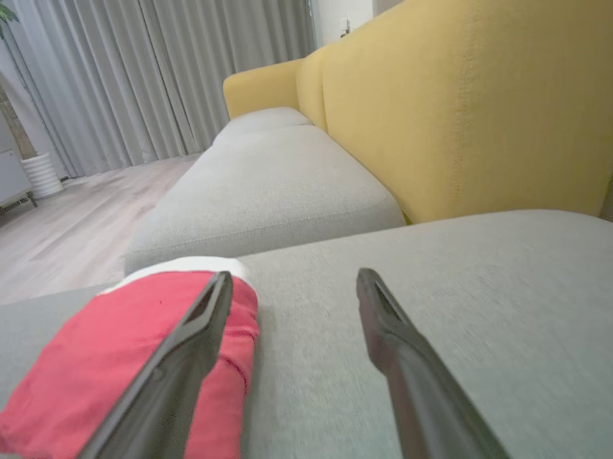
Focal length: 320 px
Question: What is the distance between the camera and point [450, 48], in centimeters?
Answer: approximately 47.3 centimeters

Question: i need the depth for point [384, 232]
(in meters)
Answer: approximately 0.416 meters

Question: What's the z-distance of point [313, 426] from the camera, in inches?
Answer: approximately 6.9 inches

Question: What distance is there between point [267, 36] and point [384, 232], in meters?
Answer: approximately 3.350 meters

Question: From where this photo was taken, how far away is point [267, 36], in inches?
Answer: approximately 124.2 inches

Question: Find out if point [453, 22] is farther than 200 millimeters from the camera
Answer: yes

